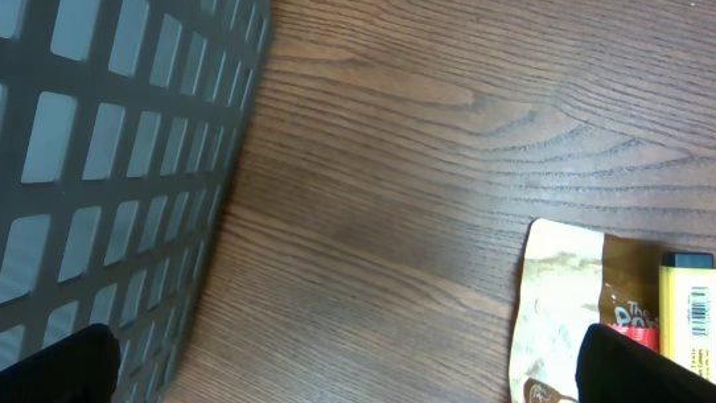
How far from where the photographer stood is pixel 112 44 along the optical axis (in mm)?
123

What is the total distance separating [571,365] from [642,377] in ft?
0.064

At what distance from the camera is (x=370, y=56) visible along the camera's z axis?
0.285 metres

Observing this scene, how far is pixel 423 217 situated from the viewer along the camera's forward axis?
0.287 meters

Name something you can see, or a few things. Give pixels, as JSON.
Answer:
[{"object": "grey mesh basket", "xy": [77, 157]}]

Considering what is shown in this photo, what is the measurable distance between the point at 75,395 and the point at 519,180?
257 mm

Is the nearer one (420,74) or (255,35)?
(255,35)

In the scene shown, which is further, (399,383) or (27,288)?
(399,383)

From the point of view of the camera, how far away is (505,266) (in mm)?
282

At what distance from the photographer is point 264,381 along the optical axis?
0.312 m

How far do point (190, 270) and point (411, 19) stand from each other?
215mm

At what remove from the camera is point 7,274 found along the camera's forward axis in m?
0.109

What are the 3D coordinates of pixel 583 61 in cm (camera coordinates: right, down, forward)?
(13.9, -8.6, 26.7)

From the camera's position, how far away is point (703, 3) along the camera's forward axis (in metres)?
0.256

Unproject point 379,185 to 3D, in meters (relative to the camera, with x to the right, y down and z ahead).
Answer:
(0.014, -0.011, 0.290)

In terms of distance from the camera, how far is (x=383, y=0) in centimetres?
28.1

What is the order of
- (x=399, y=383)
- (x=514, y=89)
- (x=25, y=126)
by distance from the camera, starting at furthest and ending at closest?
(x=399, y=383)
(x=514, y=89)
(x=25, y=126)

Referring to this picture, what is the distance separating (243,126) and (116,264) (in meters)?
0.140
